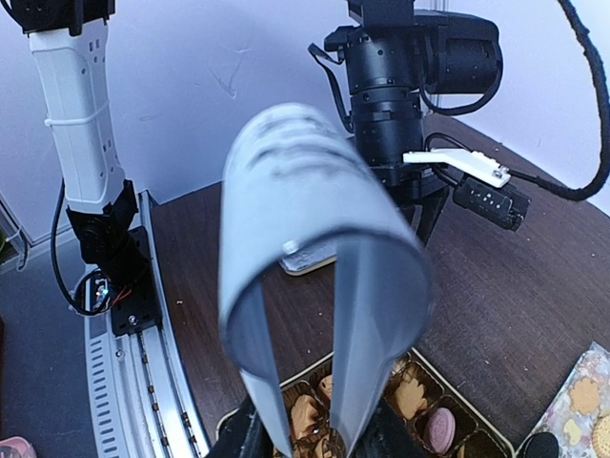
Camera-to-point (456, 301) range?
35.0 cm

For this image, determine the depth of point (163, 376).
30.7 cm

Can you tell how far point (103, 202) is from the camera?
28.9 cm

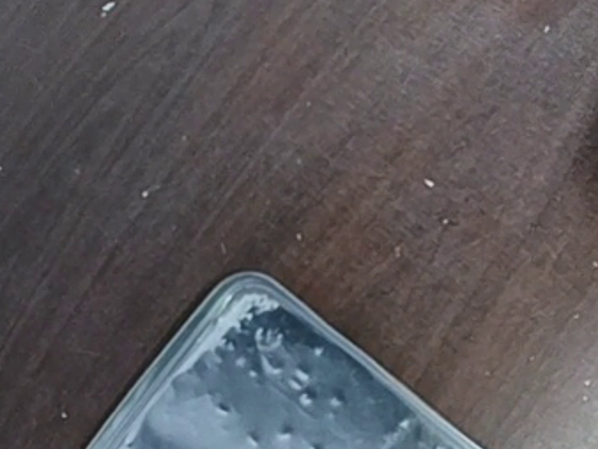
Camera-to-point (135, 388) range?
28.4 cm

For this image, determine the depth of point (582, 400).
25.7 cm

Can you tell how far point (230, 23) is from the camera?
34.5 cm

